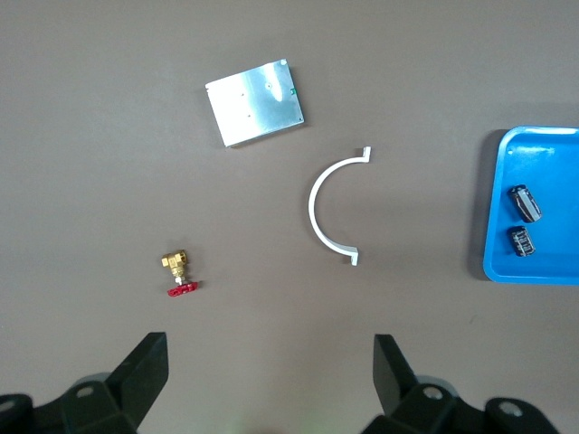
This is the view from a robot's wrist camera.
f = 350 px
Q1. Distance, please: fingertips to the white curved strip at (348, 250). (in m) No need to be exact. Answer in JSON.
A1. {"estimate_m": 0.44}

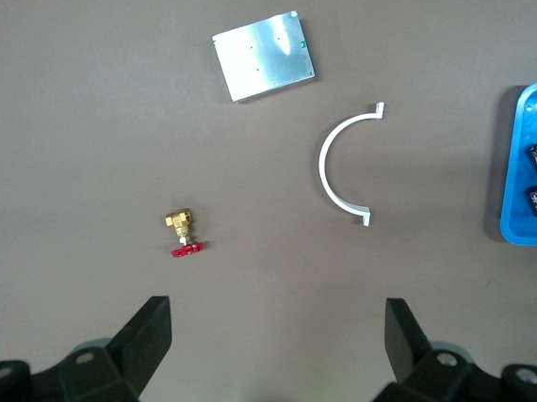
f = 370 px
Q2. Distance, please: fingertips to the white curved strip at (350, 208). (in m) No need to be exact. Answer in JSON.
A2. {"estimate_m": 0.44}

